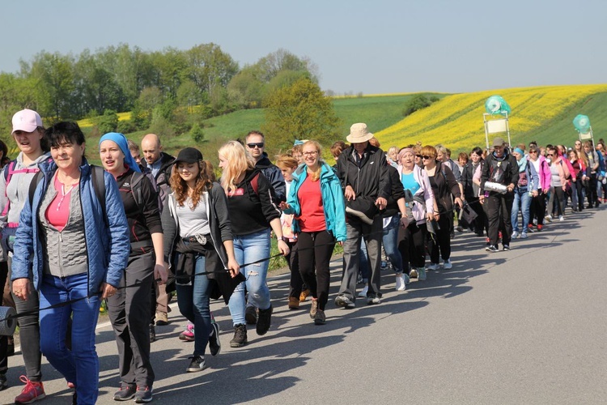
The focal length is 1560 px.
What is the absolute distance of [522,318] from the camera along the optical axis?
15.5 meters

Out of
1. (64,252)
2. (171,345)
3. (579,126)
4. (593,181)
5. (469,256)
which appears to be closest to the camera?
(64,252)

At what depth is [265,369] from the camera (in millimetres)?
12536

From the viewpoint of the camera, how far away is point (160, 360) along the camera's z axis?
44.6ft

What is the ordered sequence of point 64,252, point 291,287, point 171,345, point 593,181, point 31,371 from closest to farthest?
1. point 64,252
2. point 31,371
3. point 171,345
4. point 291,287
5. point 593,181

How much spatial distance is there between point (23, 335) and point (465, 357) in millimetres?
3545

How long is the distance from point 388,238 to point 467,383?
9.13m

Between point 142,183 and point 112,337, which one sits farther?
point 112,337

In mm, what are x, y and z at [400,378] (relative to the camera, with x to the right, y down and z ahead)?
(709, 1290, 11461)

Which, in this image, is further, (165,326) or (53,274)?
(165,326)

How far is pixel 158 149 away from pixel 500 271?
7726 millimetres

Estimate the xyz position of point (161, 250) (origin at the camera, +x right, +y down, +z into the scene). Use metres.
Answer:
(-1.02, 0.35, 11.25)

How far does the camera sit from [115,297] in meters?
11.2

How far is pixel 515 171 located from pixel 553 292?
9.26 metres

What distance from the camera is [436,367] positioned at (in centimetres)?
1199

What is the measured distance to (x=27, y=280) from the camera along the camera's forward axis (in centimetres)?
959

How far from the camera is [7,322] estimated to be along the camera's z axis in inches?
388

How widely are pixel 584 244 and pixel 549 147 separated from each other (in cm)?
1297

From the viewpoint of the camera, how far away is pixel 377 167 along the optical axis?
18540mm

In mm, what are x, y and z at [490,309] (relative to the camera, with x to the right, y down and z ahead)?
(1999, 1144, 16686)

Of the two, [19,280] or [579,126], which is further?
[579,126]

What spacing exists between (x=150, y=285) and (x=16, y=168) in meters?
1.54

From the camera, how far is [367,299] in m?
18.5
